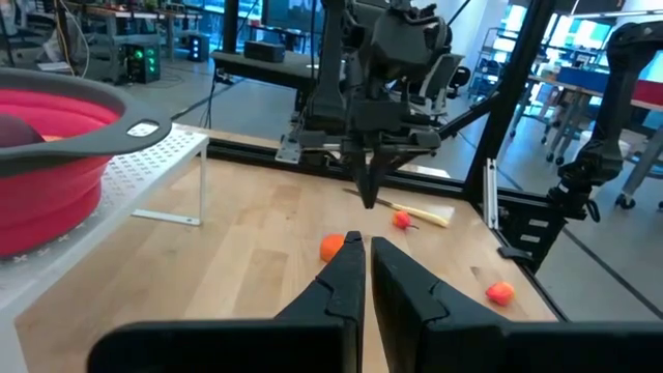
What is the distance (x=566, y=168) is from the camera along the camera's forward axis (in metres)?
0.764

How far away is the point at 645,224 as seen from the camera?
2974mm

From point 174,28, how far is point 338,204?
5.692 metres

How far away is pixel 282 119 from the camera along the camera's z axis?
396.8 centimetres

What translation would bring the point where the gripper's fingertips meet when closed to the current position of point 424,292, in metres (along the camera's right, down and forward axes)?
(0.008, 0.002, -0.041)

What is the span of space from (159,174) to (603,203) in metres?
4.107

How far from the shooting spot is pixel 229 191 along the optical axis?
596mm

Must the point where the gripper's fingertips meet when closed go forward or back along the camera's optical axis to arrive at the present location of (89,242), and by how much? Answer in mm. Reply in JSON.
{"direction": "forward", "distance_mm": 118}

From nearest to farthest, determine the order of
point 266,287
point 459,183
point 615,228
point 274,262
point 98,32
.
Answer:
point 266,287
point 274,262
point 459,183
point 615,228
point 98,32

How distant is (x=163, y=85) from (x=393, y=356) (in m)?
5.083

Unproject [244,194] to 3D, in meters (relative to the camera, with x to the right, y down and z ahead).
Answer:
(-0.159, 0.008, 0.599)

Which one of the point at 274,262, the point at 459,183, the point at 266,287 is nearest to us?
the point at 266,287

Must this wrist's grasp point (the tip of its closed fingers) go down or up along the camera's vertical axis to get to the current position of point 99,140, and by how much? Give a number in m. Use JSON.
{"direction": "up", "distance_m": 0.045}

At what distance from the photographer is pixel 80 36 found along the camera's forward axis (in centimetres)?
381.8

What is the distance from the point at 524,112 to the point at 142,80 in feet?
17.703

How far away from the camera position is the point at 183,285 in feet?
1.261

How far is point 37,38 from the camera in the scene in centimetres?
408.6

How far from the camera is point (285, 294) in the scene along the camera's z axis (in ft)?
1.310

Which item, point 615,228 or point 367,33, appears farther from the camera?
point 615,228

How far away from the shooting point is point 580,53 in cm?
436.5

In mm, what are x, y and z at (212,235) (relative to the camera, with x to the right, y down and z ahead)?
(-172, 65, 476)

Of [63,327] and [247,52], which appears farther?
[247,52]

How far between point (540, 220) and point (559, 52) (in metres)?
4.960

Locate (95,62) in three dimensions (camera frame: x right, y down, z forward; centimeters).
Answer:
(-292.0, -155.7, 406.5)

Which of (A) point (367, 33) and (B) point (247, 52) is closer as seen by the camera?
(A) point (367, 33)

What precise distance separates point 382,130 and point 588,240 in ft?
9.362

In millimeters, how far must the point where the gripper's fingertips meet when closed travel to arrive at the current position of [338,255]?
21
